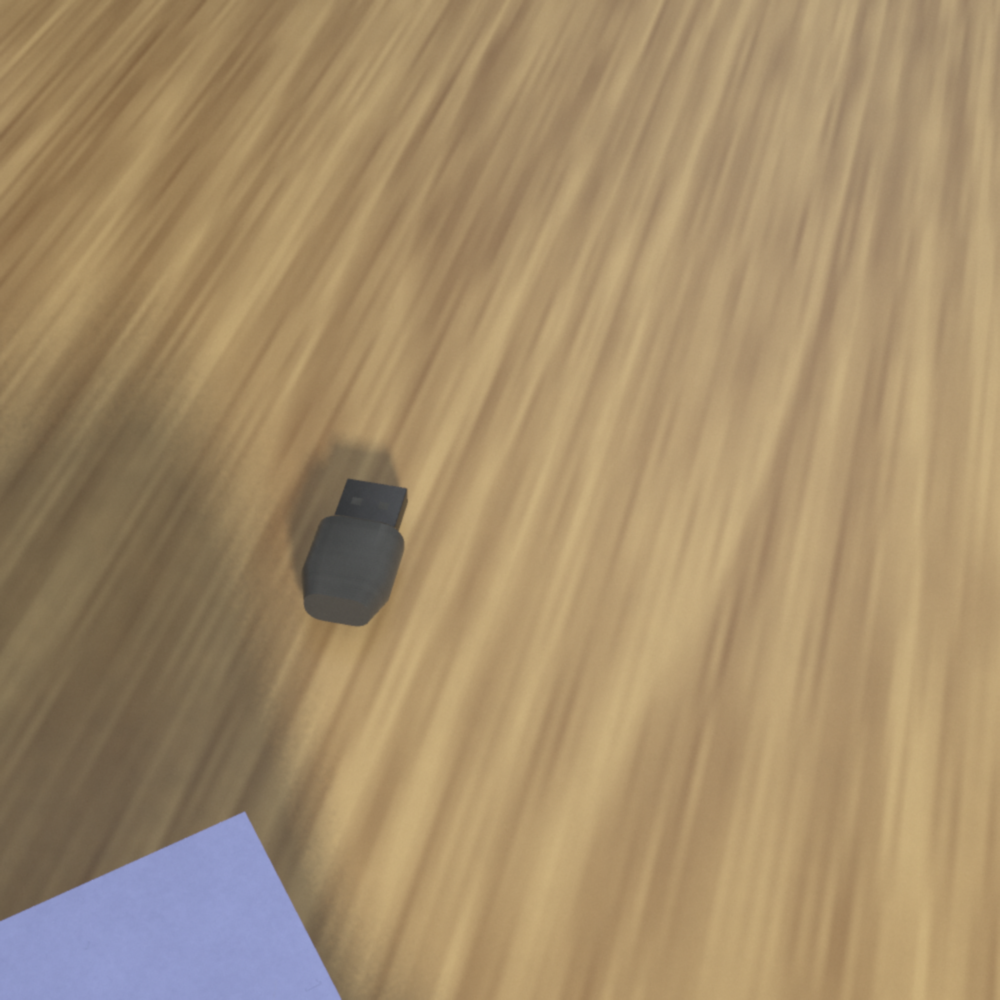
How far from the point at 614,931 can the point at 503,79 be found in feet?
0.803

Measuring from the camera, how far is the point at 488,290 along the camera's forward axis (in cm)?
34.4

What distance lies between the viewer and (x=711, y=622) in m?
0.281

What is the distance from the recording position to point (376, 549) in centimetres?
27.7

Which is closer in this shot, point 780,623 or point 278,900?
point 278,900

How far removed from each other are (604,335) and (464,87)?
103mm

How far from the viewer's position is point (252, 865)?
0.578 feet

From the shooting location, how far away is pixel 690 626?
28.0 cm

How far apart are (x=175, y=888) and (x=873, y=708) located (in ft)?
0.462

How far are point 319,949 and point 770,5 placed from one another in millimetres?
309

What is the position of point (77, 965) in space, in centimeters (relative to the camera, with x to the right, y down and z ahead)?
(-4.7, 5.1, 16.7)

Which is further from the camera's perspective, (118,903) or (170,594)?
(170,594)

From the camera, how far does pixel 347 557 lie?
0.275 meters

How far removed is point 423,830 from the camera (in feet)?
0.819

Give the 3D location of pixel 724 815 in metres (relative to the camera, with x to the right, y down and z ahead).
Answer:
(0.038, 0.053, 0.253)

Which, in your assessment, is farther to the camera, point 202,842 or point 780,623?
point 780,623

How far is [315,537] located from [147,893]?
114 millimetres

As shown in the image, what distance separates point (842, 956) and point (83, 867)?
121mm

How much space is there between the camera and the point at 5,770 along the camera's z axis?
255 millimetres

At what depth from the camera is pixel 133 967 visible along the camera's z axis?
0.549ft

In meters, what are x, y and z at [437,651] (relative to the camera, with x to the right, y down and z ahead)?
(-0.011, 0.027, 0.275)
